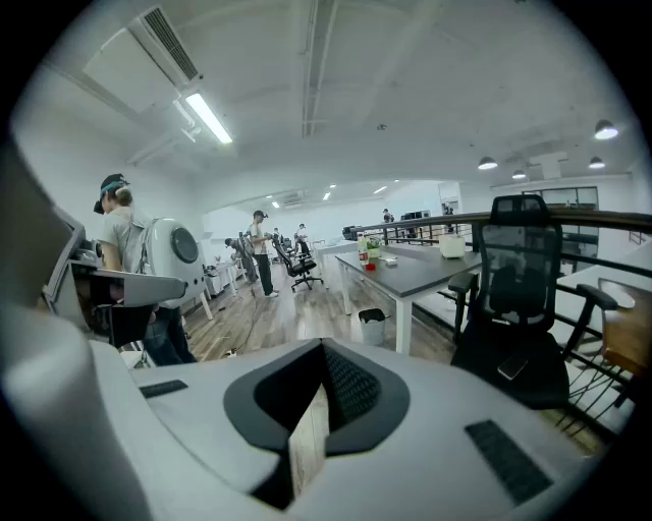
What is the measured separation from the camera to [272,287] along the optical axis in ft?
9.635

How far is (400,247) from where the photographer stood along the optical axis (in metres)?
1.434

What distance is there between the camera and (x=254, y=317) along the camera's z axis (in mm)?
2050

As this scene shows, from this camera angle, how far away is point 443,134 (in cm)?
262.0

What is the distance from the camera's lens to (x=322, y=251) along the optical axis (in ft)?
8.416

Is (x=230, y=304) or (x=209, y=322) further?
(x=230, y=304)

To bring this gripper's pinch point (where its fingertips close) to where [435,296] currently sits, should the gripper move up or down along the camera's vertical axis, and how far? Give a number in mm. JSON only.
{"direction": "down", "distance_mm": 389}

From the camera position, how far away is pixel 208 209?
287.3 centimetres

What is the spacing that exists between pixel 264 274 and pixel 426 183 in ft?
19.285

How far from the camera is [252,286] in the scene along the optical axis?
349.2 centimetres

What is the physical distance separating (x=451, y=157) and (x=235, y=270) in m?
6.986

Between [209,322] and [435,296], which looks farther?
[209,322]

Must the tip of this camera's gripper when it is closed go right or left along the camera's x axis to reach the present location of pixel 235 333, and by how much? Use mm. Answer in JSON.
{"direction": "left", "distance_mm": 1114}

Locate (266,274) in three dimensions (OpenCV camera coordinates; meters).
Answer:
(-1.120, 0.292, 2.891)

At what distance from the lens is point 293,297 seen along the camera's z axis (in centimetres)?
255.4

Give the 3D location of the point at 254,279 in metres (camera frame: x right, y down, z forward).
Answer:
(-1.929, 0.556, 4.035)

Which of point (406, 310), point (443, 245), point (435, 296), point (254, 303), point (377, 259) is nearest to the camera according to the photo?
point (406, 310)

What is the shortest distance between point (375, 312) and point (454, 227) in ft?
15.969

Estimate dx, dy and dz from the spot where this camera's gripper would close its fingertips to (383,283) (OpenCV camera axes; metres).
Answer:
(0.293, 0.063, 0.602)

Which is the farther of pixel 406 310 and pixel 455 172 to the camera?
pixel 455 172

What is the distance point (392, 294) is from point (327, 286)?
2124 mm

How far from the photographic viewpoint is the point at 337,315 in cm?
182.2

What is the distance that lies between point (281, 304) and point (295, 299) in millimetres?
246

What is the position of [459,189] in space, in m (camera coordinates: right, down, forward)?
(4.335, -2.221, 3.728)

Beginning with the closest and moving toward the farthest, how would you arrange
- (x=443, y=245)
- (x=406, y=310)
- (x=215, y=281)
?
(x=406, y=310) < (x=443, y=245) < (x=215, y=281)

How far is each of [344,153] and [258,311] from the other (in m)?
3.468

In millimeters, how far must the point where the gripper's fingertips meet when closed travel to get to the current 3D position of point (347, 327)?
1635
